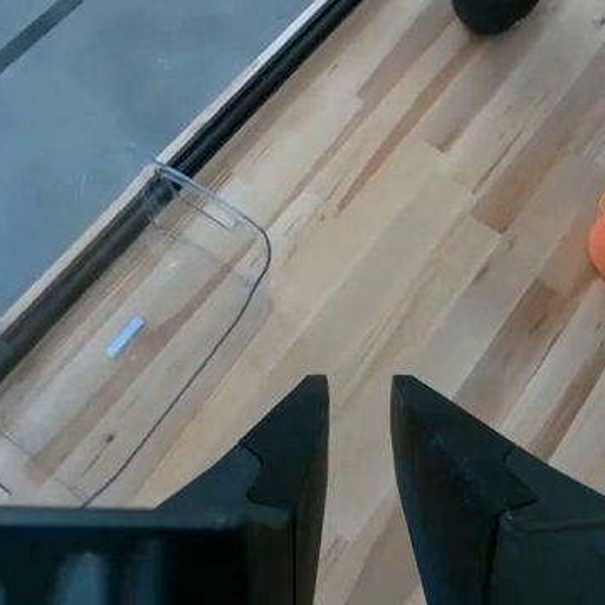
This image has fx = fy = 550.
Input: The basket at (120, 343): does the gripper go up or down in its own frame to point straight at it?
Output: Down
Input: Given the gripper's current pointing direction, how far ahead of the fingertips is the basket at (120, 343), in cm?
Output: About 34.2 cm
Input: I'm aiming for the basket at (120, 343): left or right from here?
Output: Left
